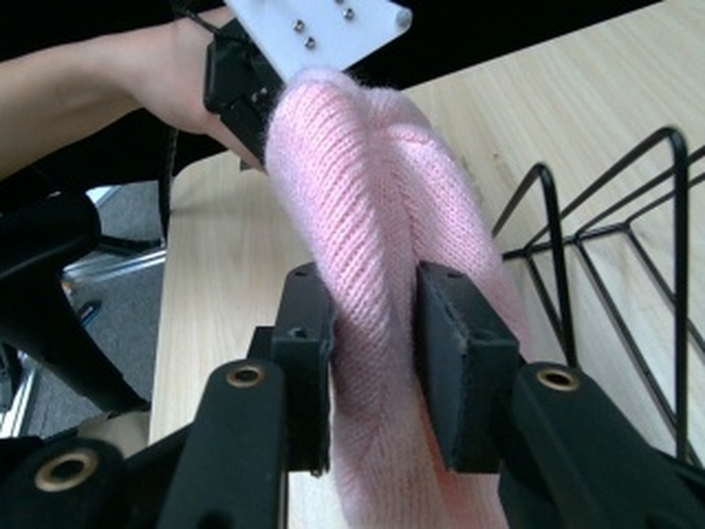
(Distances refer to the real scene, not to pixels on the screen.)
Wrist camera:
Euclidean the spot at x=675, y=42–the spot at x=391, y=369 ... 44 centimetres.
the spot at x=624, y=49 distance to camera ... 41 centimetres.
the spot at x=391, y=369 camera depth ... 9 centimetres.
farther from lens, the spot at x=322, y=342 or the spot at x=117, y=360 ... The spot at x=117, y=360.
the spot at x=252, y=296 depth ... 36 centimetres.
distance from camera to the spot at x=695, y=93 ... 36 centimetres.
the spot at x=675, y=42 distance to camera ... 40 centimetres.
